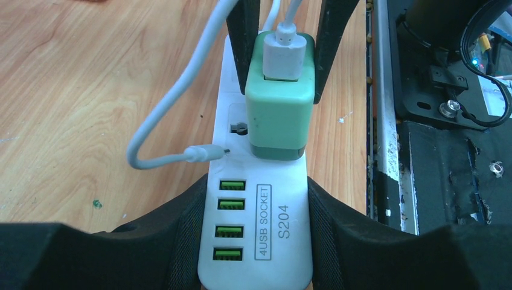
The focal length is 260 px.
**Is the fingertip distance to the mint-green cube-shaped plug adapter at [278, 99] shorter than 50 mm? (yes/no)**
no

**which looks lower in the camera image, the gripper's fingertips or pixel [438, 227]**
pixel [438, 227]

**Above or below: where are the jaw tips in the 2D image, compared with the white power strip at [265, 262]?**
above

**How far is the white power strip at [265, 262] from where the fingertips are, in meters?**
0.050

